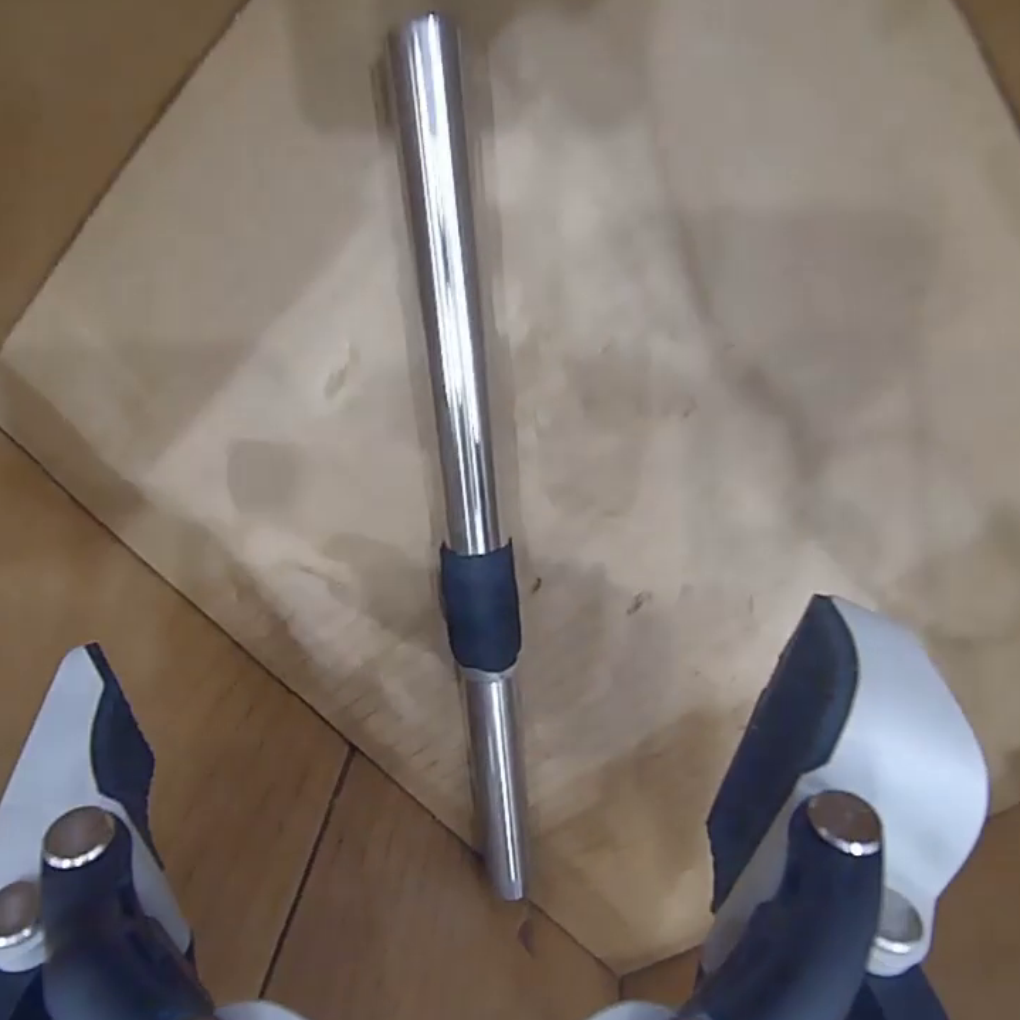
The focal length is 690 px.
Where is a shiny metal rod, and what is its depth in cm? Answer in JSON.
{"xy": [439, 297], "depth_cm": 14.6}
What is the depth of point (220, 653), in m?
0.197
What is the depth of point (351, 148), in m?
0.144
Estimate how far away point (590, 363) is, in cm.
16.0
